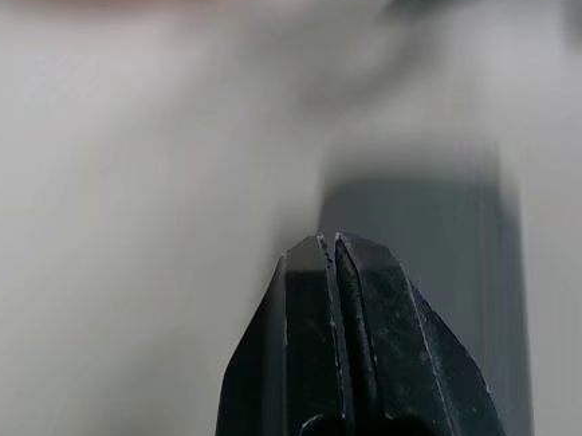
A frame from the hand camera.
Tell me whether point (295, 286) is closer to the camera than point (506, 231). Yep.
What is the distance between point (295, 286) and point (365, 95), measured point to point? 16.9 cm.
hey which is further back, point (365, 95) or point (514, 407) Point (365, 95).
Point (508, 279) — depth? 16.7 cm.
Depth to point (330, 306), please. 7.1 cm.
